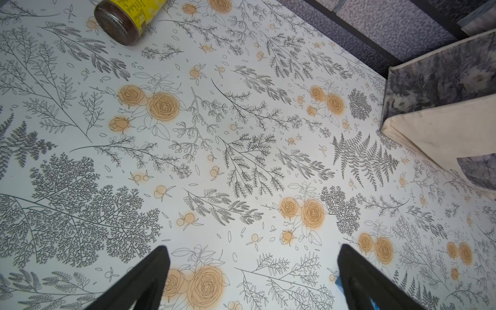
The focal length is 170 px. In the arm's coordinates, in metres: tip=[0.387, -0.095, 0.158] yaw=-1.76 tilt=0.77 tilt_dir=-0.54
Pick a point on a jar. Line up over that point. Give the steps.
Jar: at (126, 19)
Spot straight below the gripper: (216, 222)
Gap right in the image ~ -0.119 m
Gap up in the image ~ 0.222 m
Image right, in the arm's axes = (cos(yaw), sin(yaw)) = (cos(-1.76), sin(-1.76)) = (-0.188, -0.982)
Image up, in the arm's axes = (-sin(yaw), cos(yaw)) = (0.982, -0.188)
Move = gap right * image right + gap up * image up = -0.119 * (-0.188, -0.982) + 0.222 * (0.982, -0.188) = (0.240, 0.075) m
Target = tip + move = (0.387, -0.095) + (0.240, 0.075) = (0.627, -0.020) m
Length of the move = sqrt(0.240**2 + 0.075**2) = 0.251 m
Lined up before moving (within 0.02 m)? 0.251 >= 0.02, so no
